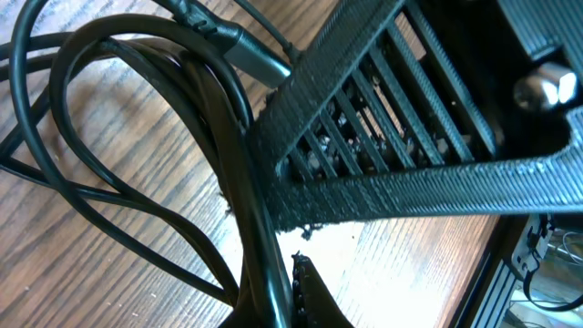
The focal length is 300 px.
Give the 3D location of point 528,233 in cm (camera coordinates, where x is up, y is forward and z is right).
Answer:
(-8.0, 33.9, 27.3)

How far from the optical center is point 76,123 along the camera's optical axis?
0.14 m

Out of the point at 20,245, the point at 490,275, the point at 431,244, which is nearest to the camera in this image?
the point at 20,245

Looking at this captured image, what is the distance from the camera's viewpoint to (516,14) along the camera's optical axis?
4.6 cm

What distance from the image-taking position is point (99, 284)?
15.2cm

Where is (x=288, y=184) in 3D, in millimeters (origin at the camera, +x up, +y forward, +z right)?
(-4, 63, -1)

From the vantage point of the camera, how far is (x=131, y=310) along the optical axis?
16.1cm

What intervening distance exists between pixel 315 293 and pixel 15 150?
147 mm

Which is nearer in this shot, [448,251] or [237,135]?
[237,135]

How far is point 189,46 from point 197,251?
126 millimetres

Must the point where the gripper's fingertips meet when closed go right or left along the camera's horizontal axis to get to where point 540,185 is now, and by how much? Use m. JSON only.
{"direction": "right", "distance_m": 0.040}

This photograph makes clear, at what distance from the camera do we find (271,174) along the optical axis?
64 millimetres

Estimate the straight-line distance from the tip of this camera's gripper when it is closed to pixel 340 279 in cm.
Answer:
15.8

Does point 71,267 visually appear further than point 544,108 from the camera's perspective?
Yes

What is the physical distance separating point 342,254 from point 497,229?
9.37 inches

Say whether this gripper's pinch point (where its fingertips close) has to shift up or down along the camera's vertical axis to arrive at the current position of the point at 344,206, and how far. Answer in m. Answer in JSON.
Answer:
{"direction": "up", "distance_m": 0.025}

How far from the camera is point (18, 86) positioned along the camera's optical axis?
0.12 metres

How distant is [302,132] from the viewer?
0.06 metres

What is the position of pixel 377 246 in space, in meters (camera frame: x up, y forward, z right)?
(-0.070, 0.254, 0.073)

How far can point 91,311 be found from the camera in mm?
151

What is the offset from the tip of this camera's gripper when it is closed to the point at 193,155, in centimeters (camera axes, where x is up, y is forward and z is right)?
(3.9, 7.3, -5.5)

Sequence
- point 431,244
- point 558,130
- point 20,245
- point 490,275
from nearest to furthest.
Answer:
point 558,130 → point 20,245 → point 431,244 → point 490,275

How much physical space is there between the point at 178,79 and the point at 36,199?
4.54 inches

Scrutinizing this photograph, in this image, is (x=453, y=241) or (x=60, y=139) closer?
(x=60, y=139)

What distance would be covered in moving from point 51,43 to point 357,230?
8.71 inches

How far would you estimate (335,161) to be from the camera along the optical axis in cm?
6.4

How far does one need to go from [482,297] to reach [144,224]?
13.89 inches
